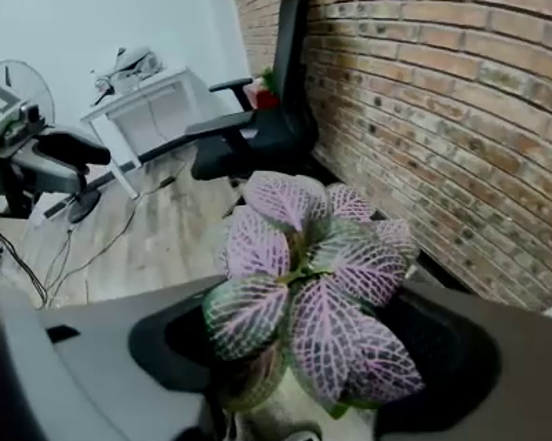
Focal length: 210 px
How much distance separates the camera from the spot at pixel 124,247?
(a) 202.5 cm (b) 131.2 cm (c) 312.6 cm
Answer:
(b)
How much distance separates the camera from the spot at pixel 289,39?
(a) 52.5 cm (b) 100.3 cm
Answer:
(a)
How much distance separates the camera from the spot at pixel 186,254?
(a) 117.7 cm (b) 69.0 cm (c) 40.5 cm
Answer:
(a)
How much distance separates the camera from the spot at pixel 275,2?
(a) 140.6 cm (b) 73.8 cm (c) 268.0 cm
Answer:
(b)
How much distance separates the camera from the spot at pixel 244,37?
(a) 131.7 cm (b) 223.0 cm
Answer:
(a)
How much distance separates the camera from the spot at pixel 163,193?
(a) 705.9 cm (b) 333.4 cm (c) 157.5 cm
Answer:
(c)
